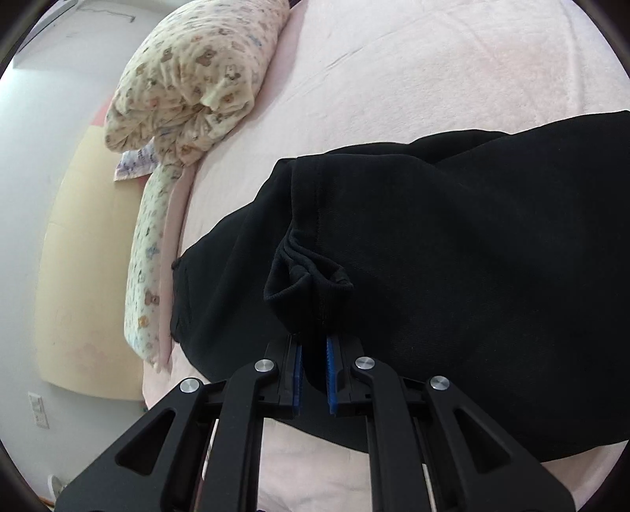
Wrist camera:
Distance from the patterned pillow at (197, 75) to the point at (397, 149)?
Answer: About 39.9 centimeters, straight-line.
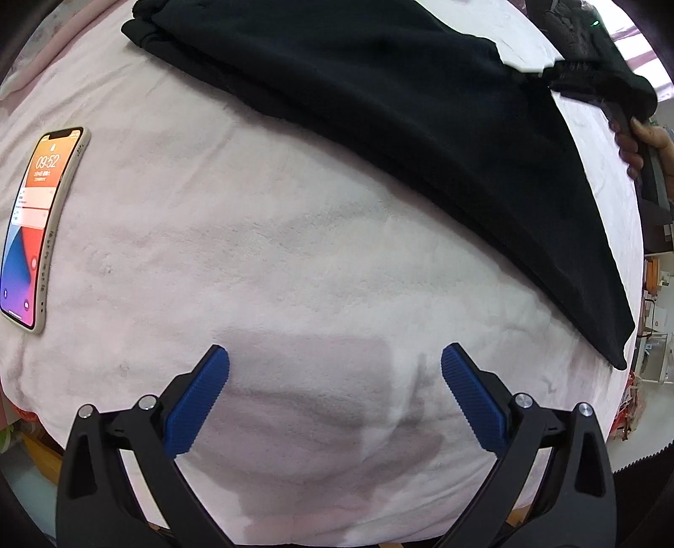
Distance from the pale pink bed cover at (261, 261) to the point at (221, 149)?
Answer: About 6.6 centimeters, straight-line.
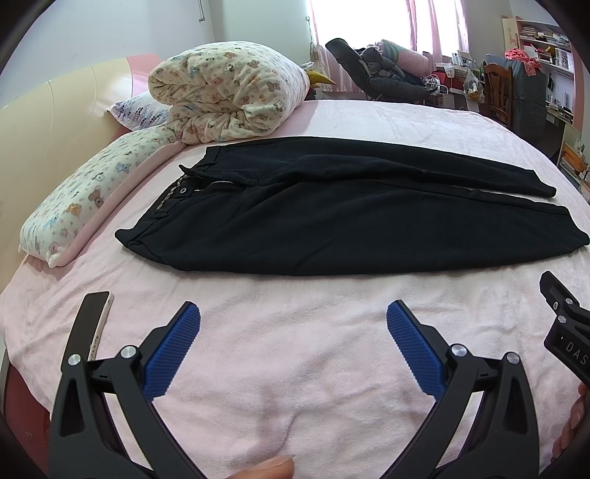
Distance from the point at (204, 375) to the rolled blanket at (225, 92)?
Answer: About 76.6 centimeters, straight-line.
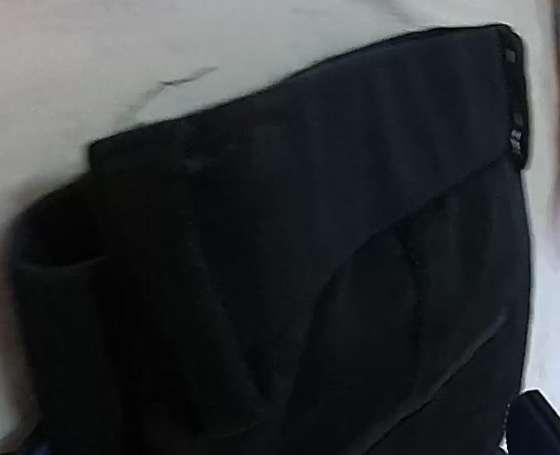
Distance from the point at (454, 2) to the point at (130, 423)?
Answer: About 23.2 centimeters, straight-line.
